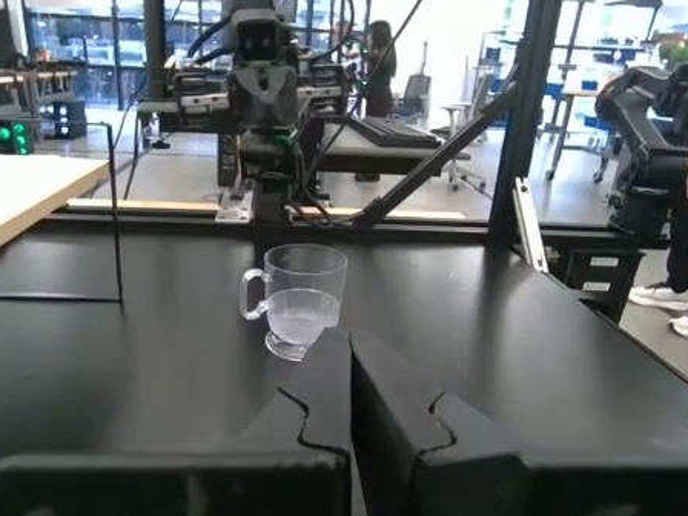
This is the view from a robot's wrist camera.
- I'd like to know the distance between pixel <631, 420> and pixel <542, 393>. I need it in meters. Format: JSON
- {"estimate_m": 0.064}
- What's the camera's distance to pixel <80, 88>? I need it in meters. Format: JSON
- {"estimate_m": 4.427}
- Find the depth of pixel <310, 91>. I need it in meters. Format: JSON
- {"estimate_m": 0.564}
